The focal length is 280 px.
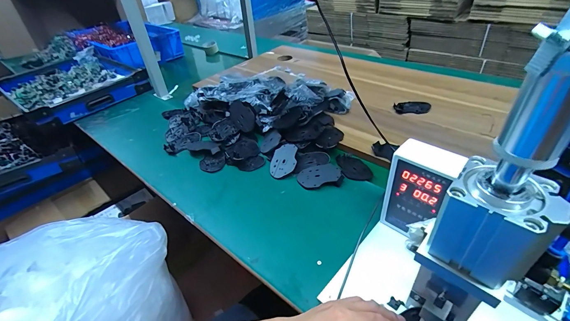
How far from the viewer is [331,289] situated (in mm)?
481

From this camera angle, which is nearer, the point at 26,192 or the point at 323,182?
the point at 323,182

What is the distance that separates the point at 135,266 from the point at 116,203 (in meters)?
0.637

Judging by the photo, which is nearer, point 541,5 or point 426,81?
point 426,81

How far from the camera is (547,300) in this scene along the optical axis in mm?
392

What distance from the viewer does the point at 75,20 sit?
2.024 m

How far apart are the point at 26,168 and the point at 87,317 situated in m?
0.753

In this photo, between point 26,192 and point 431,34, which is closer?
point 26,192

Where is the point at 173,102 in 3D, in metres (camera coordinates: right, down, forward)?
(-0.460, -0.241, 1.166)

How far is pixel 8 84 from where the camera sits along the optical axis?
4.286 feet

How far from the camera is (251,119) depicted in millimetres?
888

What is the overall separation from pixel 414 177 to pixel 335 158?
1.085 feet

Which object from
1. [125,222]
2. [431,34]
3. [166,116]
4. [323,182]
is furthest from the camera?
[431,34]

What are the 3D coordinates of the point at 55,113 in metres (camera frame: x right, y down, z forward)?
(-0.835, -0.170, 1.025)

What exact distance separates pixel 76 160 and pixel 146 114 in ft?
1.136

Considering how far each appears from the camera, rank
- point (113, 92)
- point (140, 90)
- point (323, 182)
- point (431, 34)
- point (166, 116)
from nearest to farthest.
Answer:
point (323, 182) < point (166, 116) < point (113, 92) < point (140, 90) < point (431, 34)

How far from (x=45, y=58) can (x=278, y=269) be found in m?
2.228

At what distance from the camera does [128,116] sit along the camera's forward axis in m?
1.114

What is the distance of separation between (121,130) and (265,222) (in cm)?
71.3

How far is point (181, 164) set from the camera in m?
0.834

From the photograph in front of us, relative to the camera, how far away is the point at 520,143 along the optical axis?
0.601 feet

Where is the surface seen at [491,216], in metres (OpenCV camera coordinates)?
(0.147, 0.040, 0.201)

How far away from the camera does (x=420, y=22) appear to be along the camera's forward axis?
1.659 meters
